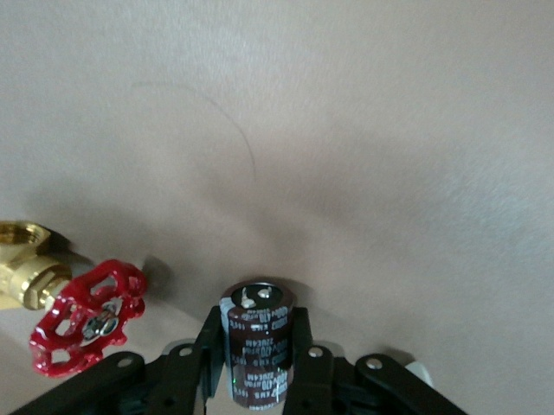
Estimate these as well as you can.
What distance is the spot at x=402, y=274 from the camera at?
about 15.5 centimeters

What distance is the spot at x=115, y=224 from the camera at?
about 15.9 centimeters

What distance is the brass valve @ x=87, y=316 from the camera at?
about 12.8 centimeters

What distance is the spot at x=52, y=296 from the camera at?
about 14.0 centimeters

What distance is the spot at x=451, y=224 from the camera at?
about 14.7 centimeters

